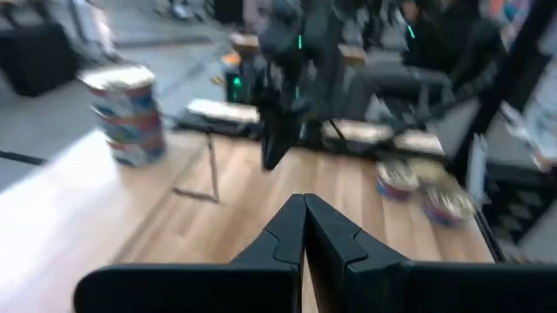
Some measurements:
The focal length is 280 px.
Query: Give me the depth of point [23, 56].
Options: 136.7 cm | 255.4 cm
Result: 255.4 cm
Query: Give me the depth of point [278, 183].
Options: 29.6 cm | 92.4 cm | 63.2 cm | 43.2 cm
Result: 63.2 cm
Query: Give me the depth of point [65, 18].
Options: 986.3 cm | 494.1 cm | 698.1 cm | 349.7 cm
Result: 349.7 cm
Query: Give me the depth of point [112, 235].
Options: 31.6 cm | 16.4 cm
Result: 31.6 cm
